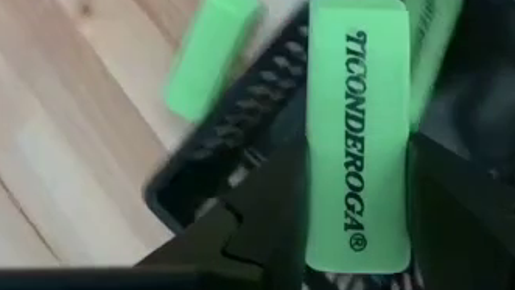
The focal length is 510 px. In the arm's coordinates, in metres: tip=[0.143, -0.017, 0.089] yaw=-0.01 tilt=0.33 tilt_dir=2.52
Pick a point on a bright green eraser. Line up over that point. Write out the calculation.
Bright green eraser: at (357, 111)
Where the gripper would land: (365, 163)
Offset right in the image: about -0.001 m
Offset up in the image: about 0.013 m
Image right, in the arm's axes = (cos(yaw), sin(yaw)) = (cos(-0.01), sin(-0.01)) = (1.000, -0.010)
Image up, in the arm's axes = (-sin(yaw), cos(yaw)) = (0.010, 1.000)
Move = offset right * image right + offset up * image up = -0.001 * (1.000, -0.010) + 0.013 * (0.010, 1.000) = (-0.001, 0.013) m
Target = tip + move = (0.143, -0.017) + (-0.001, 0.013) = (0.142, -0.004) m
Length of the move = sqrt((-0.001)^2 + 0.013^2) = 0.013 m
Already lined up (within 0.02 m)? 0.013 < 0.02, so yes
